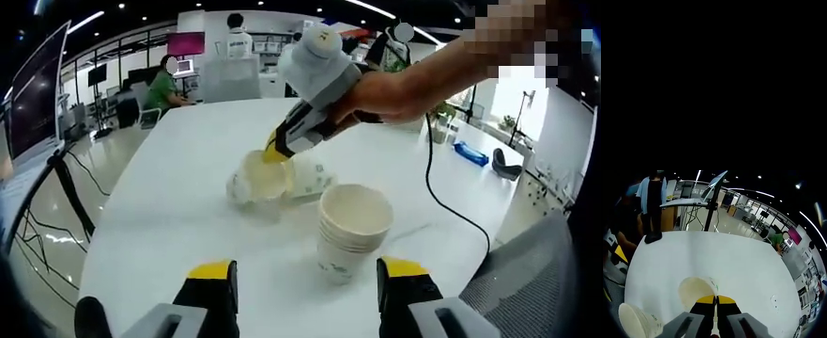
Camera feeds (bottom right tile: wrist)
| camera depth of point (758,231) (inches) | 136.7 |
| spatial distance the laptop stand at (711,202) to the held cup at (693,295) (inches) | 21.8 |
| nearer of the held cup at (693,295) and the laptop stand at (711,202) | held cup |
| point (690,241) depth (from camera) (inches) | 12.3 |
| depth to the table at (743,264) (inches) | 12.5 |
| point (748,224) or point (708,229) in front | point (708,229) |
